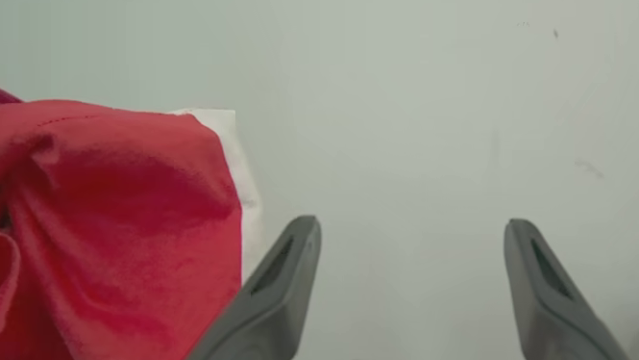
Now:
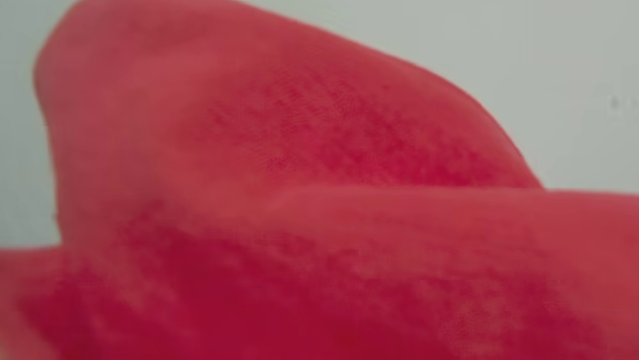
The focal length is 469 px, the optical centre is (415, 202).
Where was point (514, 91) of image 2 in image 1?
[418, 40]
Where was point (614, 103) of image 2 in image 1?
[509, 33]
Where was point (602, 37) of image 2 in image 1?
out of view
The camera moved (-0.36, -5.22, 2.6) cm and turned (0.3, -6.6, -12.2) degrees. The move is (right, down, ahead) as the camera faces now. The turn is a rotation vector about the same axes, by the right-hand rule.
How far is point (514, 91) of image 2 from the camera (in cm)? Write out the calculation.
In image 1: (418, 40)
Lens distortion: small
Without the rotation = (418, 40) rotated by (-0.3, 6.6, 12.2) degrees = (506, 51)
Shift in y = 51 - 91 = -40 px
Pixels from centre = 51 - 202 = -151 px
Depth = (focal length · move down - pixels from centre · move ahead) / shift = (469 · (-5.22) - (-151) · 2.6) / (-40) = (-2448.18 - (-392.6)) / (-40) = -2055.58 / (-40) = 51.4 cm
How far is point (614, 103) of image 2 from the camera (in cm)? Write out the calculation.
In image 1: (509, 33)
Lens distortion: small
Without the rotation = (509, 33) rotated by (-0.3, 6.6, 12.2) degrees = (601, 60)
Shift in y = 60 - 103 = -43 px
Pixels from centre = 60 - 202 = -142 px
Depth = (focal length · move down - pixels from centre · move ahead) / shift = (469 · (-5.22) - (-142) · 2.6) / (-43) = (-2448.18 - (-369.2)) / (-43) = -2078.98 / (-43) = 48.3 cm
